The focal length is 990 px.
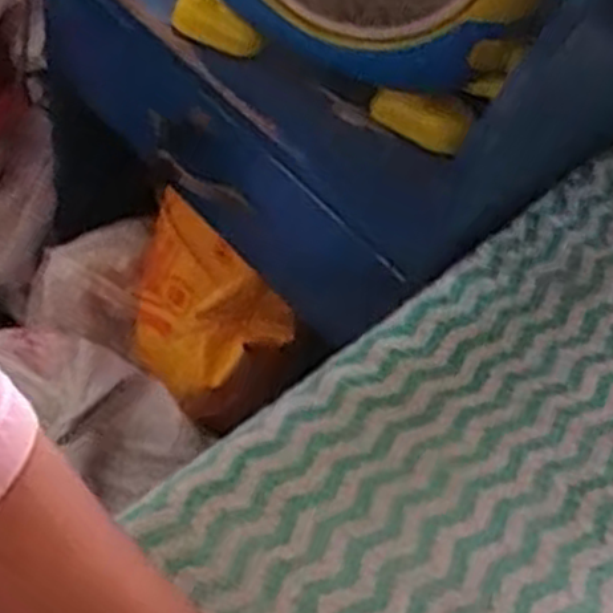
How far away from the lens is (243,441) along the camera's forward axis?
1.702 feet

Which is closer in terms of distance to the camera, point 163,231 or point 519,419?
point 519,419

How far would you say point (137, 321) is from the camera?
0.930 meters

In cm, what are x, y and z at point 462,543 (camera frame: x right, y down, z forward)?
(7.4, 11.2, 49.5)

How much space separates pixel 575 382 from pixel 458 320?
0.070 metres

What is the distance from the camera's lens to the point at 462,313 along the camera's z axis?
56.5cm

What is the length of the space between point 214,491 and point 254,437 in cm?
3.5

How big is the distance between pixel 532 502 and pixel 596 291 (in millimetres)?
139

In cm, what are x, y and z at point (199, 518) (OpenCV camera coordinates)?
(-5.2, 10.1, 49.3)

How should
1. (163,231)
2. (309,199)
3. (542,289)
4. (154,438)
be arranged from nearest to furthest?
(542,289)
(309,199)
(154,438)
(163,231)

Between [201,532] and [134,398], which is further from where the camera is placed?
[134,398]

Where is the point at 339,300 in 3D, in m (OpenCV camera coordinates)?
(0.022, -0.005, 0.680)

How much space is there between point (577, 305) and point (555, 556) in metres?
0.146

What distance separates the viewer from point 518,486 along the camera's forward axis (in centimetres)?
51.7

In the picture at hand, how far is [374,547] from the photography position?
494mm

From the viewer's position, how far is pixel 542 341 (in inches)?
22.14

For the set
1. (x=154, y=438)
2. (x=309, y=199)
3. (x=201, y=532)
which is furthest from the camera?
(x=154, y=438)

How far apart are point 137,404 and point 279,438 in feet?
0.970

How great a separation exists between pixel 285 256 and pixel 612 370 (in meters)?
0.242

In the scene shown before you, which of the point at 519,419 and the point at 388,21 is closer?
the point at 519,419

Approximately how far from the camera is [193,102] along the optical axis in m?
0.683

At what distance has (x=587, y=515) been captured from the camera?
51.3 cm

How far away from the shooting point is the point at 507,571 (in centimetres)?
49.1
